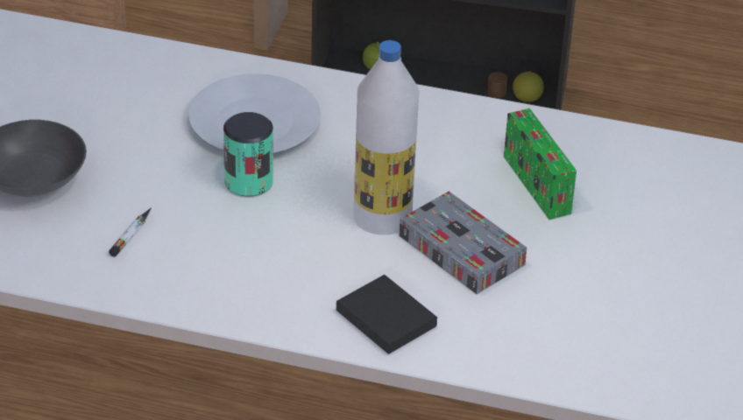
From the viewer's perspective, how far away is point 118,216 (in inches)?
118.48

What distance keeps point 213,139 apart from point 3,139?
1.045ft

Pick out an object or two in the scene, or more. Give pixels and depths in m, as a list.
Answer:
- bowl [38,157]: 3.102 m
- box [540,164]: 3.014 m

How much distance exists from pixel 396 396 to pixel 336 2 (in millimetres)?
1067

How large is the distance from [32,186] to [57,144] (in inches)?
3.47

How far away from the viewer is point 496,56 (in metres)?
4.387

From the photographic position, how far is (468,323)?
2857 mm

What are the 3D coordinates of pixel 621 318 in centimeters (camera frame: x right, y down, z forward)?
(35.4, 15.4, 287.3)

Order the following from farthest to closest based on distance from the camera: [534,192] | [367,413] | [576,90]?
1. [576,90]
2. [367,413]
3. [534,192]

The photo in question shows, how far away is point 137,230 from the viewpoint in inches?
117.18

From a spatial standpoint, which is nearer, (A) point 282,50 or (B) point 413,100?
(B) point 413,100

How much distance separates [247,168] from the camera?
9.883ft

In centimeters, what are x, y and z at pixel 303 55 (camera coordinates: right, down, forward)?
(-14.9, -33.8, 444.0)

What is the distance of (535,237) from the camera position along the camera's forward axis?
3001 millimetres

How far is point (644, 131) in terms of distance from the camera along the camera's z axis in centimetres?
320.2

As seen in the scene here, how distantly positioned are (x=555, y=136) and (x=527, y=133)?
14.6cm

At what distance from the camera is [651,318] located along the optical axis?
2.875 metres

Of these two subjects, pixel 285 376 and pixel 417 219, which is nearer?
pixel 417 219
